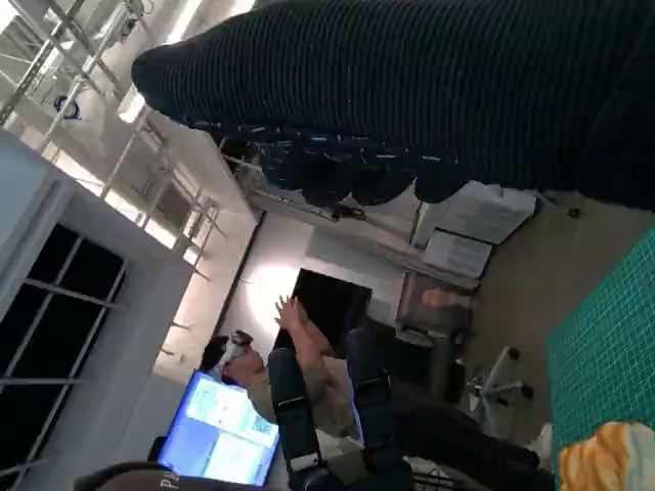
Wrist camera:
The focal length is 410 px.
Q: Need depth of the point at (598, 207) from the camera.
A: 195.2 cm
